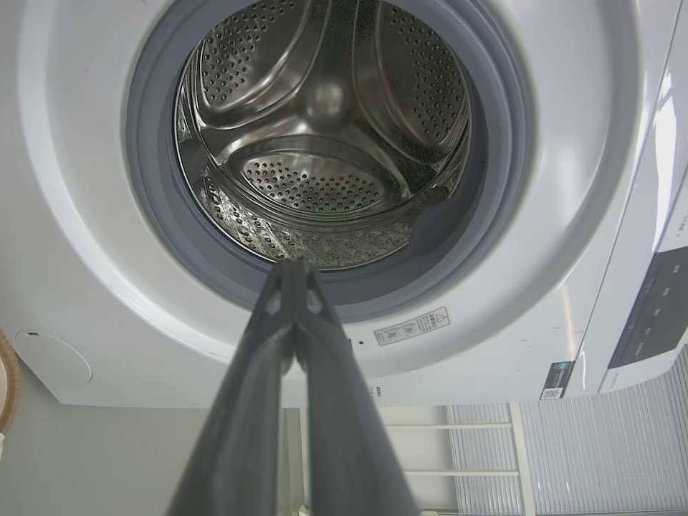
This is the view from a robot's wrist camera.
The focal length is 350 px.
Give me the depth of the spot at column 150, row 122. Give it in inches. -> 11.2
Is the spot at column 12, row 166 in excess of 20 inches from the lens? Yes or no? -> No
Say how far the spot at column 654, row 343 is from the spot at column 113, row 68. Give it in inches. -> 23.5
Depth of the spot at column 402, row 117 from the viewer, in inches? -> 25.5
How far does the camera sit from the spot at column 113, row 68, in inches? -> 10.2
